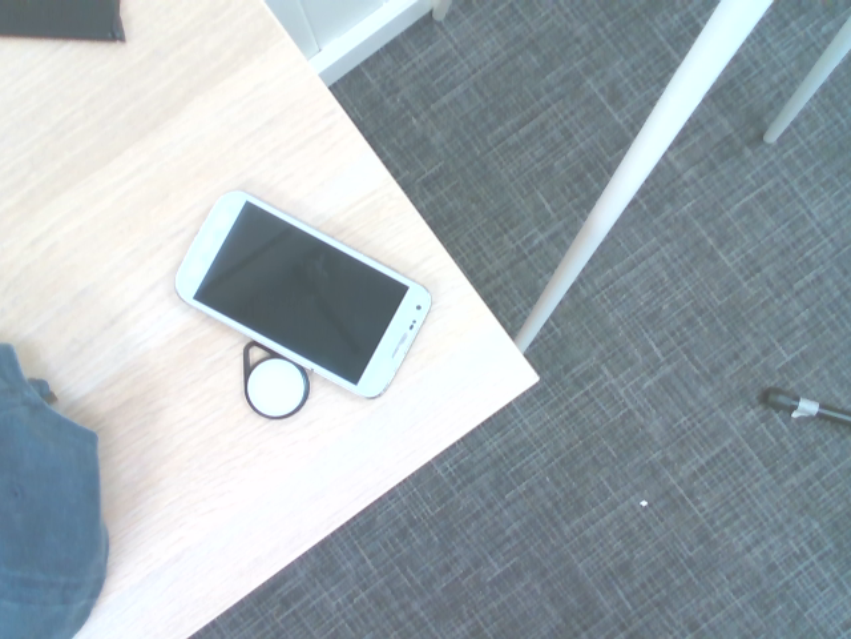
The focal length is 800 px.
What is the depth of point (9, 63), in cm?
45.2
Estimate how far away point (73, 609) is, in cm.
40.5
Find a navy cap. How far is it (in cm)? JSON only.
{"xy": [40, 534], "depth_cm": 37.1}
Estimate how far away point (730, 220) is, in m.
1.196
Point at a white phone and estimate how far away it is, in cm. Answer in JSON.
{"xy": [303, 294], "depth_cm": 43.5}
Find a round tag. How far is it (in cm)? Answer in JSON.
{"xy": [277, 386], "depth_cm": 44.1}
